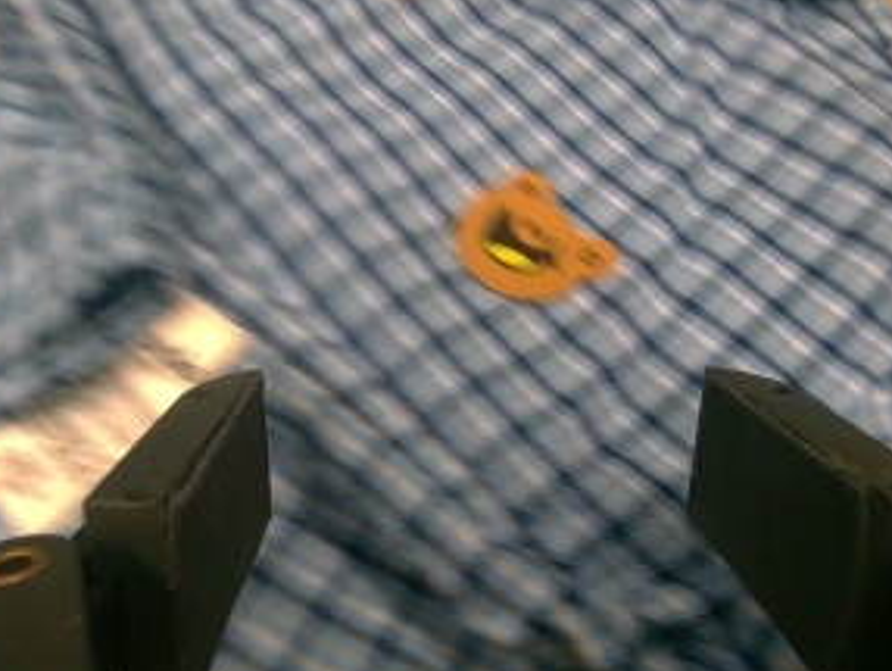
Could you tell me whether the orange bear badge would fit into a gap 2.4 inches wide?
Options: Yes | No
Yes
How far back from the lens is the orange bear badge?
Options: 5.5 inches | 3.4 inches
5.5 inches
